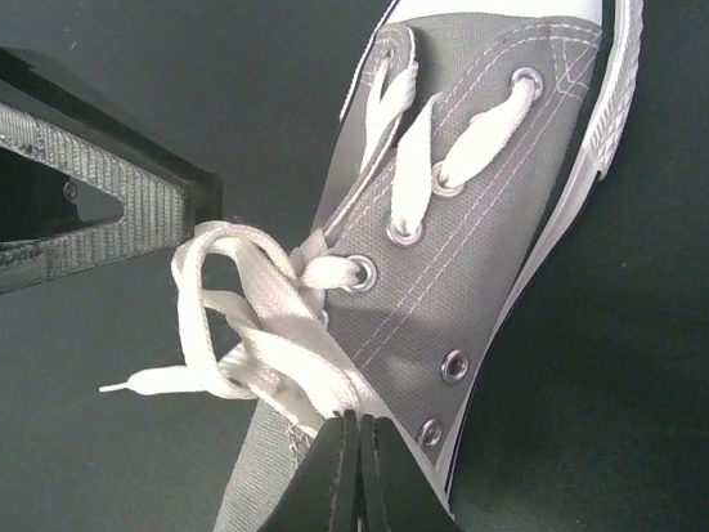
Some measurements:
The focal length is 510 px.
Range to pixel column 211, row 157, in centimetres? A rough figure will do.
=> Approximately 24 centimetres.
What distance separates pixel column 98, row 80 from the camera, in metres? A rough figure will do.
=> It's 0.31 metres away.
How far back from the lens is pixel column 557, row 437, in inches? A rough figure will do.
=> Maybe 6 inches.
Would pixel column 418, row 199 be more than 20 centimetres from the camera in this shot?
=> No
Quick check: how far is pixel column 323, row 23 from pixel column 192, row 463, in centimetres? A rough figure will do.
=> Somewhere around 20 centimetres.
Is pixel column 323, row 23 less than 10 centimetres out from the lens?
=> No
